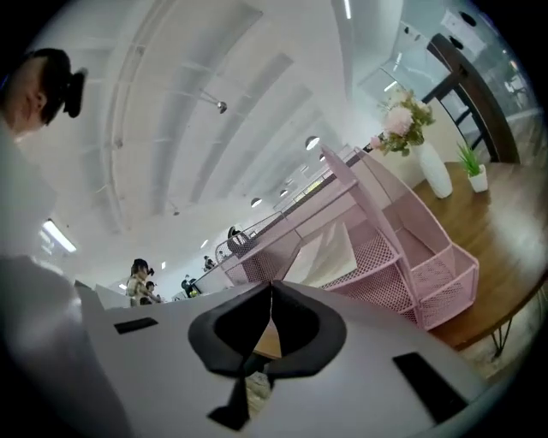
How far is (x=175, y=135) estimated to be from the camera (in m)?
2.051

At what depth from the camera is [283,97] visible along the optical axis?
271.7cm

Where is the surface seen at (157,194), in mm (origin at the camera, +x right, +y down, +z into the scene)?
(-3189, -633, 2825)

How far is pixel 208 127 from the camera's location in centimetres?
240.7

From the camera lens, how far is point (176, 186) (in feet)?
10.336

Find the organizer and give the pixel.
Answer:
(402, 256)

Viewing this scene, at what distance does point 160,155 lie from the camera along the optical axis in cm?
213.3

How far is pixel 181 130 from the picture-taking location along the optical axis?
2057mm

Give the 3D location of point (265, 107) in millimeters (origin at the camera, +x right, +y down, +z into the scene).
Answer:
(-208, -2865, 2750)

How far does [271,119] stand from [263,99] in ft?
2.296

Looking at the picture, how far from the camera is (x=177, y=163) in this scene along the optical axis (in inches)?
103.58

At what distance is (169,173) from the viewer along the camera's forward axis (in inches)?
104.10
